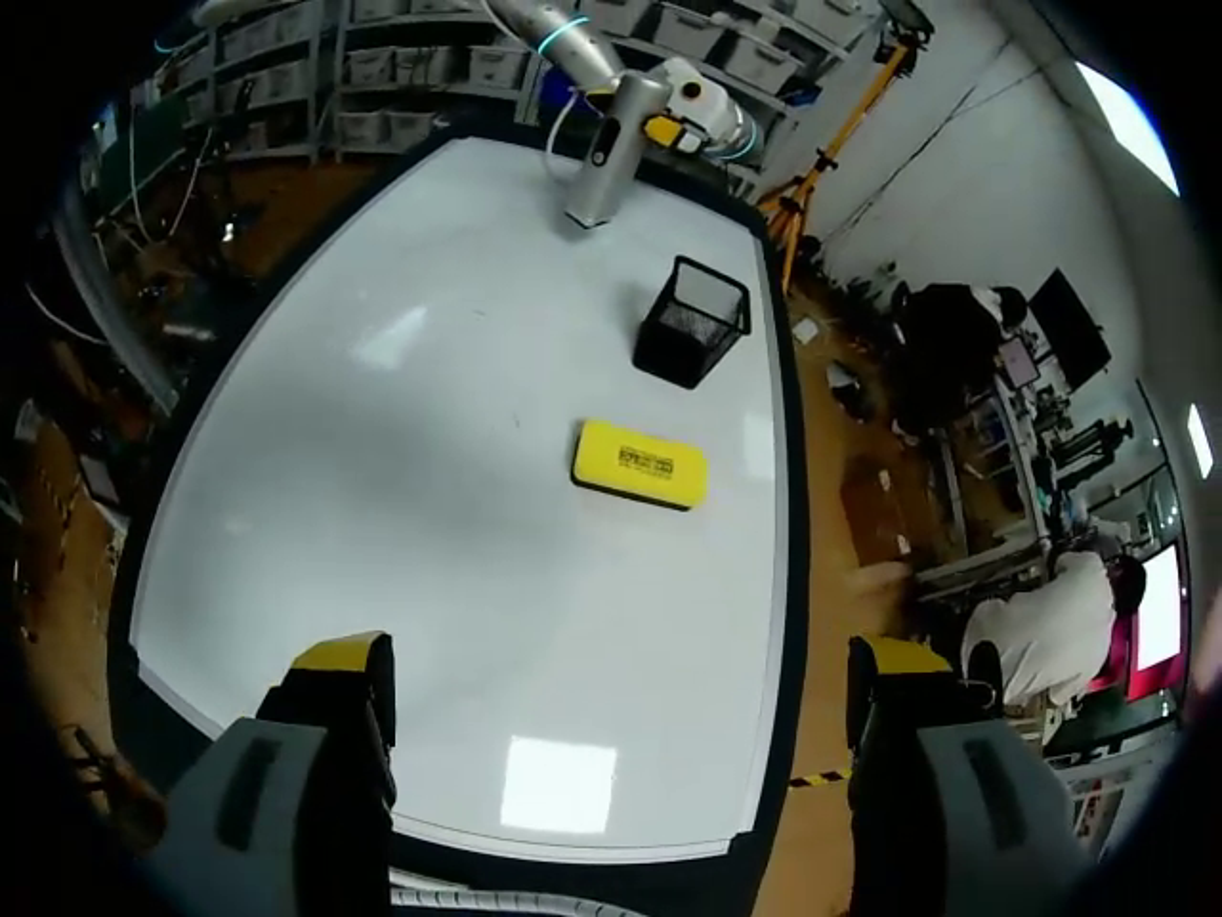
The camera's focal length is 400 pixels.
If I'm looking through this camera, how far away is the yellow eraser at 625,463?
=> Around 0.316m.
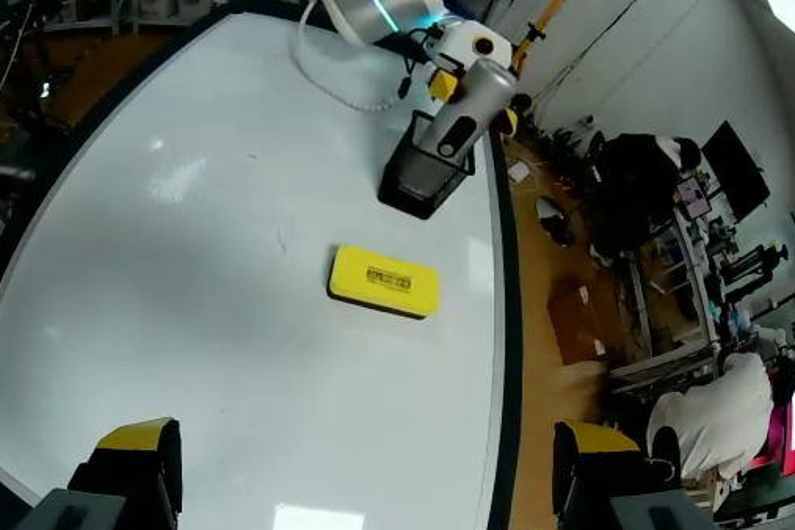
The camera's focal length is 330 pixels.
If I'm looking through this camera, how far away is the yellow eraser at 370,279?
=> Around 0.316m.
